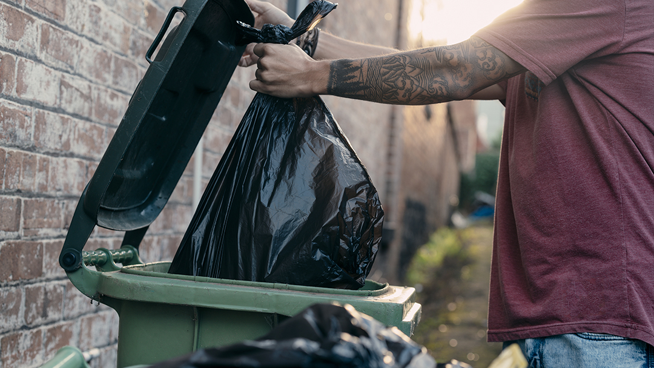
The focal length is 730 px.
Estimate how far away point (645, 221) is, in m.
1.347
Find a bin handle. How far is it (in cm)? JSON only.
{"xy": [162, 32], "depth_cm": 136.5}
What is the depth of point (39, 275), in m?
1.612
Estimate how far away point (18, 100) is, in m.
1.520
